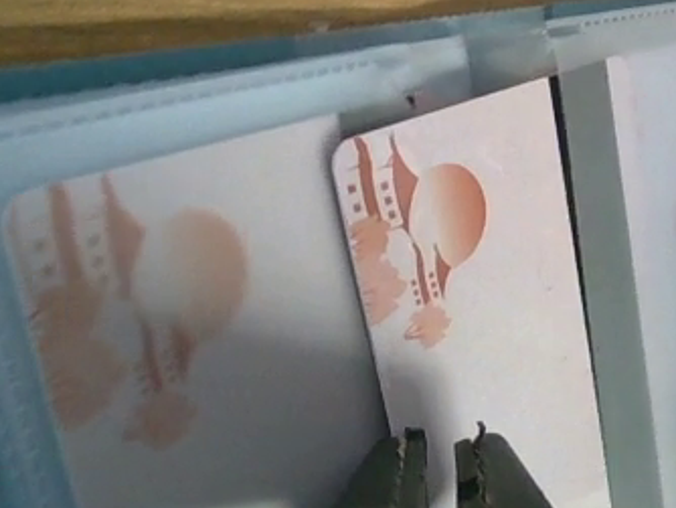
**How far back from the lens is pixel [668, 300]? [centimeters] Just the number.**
12.5

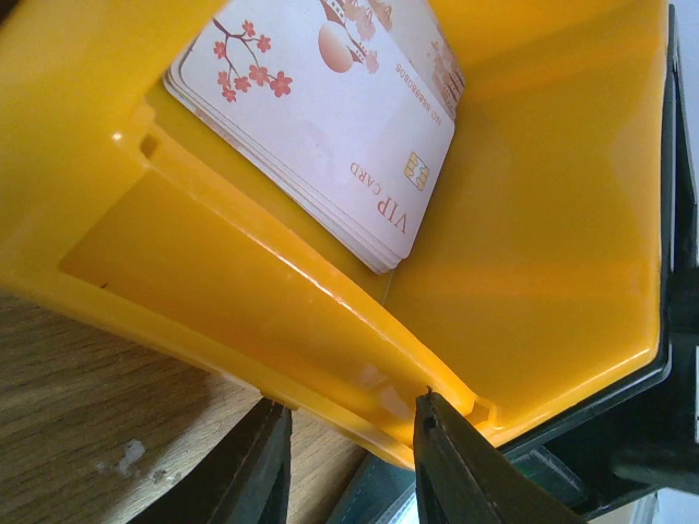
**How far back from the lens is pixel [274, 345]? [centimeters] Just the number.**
7.5

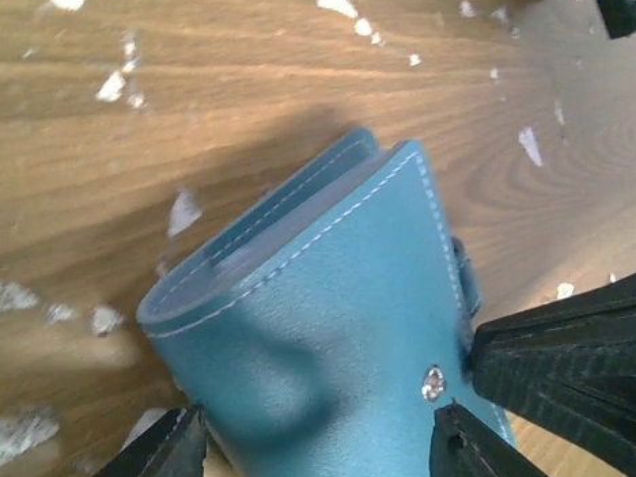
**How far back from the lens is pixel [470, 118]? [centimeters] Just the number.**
18.3

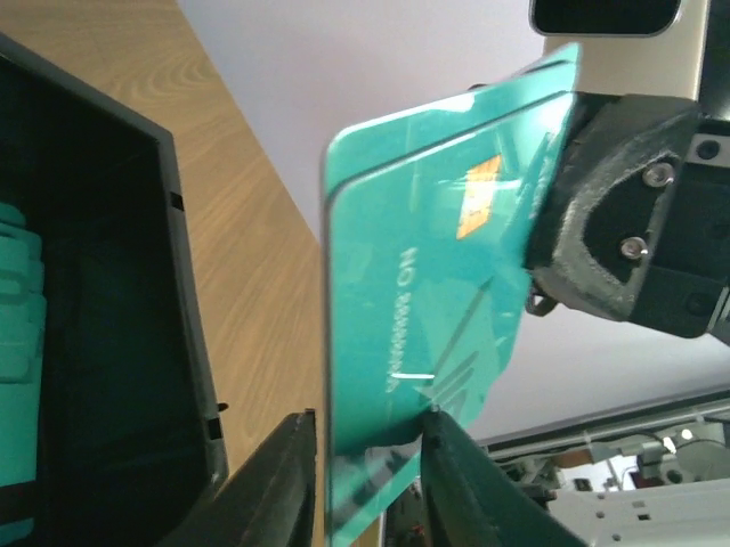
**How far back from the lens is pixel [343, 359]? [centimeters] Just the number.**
6.2

